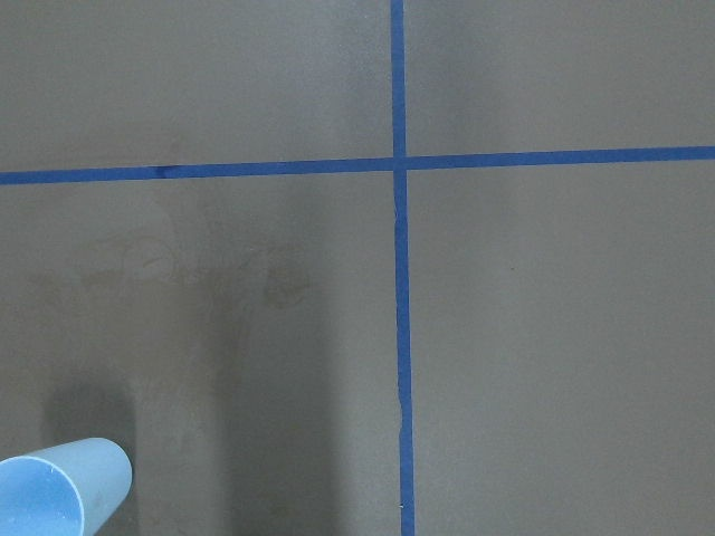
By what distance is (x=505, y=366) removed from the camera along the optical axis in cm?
39.0

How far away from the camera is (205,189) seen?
408 mm

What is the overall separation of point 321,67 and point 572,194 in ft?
0.717

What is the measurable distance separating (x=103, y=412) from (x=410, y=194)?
296 mm

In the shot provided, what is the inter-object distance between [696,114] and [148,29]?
43.4 centimetres

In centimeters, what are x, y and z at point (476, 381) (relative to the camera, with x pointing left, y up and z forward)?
(-9.0, -8.7, 39.0)

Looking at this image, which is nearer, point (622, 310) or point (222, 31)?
point (622, 310)

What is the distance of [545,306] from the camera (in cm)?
39.0

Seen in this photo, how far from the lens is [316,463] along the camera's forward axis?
0.394 metres

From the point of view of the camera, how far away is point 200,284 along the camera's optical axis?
0.405 meters

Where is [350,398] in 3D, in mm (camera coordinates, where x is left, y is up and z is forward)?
(6, -101, 395)

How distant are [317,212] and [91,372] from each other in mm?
219

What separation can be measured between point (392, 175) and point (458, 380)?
0.165m

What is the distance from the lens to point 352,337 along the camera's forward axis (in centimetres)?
39.7

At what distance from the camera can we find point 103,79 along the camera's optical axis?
1.365 feet

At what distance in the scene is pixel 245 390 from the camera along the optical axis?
15.73 inches

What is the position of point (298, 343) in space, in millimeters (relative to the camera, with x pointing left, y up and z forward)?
(46, -60, 399)

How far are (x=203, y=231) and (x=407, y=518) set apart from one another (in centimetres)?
27.0

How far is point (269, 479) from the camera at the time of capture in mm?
396
